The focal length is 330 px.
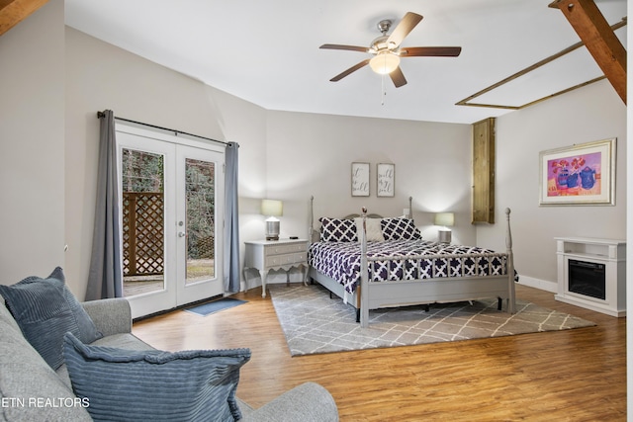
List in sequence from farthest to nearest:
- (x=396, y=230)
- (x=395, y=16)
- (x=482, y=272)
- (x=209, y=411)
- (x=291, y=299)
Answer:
(x=396, y=230)
(x=291, y=299)
(x=482, y=272)
(x=395, y=16)
(x=209, y=411)

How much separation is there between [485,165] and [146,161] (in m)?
5.31

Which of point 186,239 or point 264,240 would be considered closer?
point 186,239

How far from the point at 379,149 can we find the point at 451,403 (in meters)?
4.40

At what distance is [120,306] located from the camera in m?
1.97

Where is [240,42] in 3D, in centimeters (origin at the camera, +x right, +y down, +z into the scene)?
(-72, -160, 319)

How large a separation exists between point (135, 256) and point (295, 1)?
2.91 metres

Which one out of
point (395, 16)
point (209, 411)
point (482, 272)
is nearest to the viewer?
point (209, 411)

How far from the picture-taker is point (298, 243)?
16.3 ft

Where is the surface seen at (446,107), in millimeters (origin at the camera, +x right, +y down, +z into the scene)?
(2014, -1609, 5188)

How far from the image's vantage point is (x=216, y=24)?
2873 mm

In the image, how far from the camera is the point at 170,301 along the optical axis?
385cm

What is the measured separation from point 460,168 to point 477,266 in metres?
3.05

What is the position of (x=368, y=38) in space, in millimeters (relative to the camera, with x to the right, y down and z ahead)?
(483, -1609, 3113)

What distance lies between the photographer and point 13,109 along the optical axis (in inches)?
83.1

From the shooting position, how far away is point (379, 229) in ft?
16.9

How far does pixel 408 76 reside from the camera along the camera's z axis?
398 cm

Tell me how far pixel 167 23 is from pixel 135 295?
2655 millimetres

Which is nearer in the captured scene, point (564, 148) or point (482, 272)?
point (482, 272)

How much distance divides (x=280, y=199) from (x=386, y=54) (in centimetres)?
306

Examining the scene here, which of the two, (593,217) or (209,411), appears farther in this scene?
(593,217)

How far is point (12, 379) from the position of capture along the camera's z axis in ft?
1.97

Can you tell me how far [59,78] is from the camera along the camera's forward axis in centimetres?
236
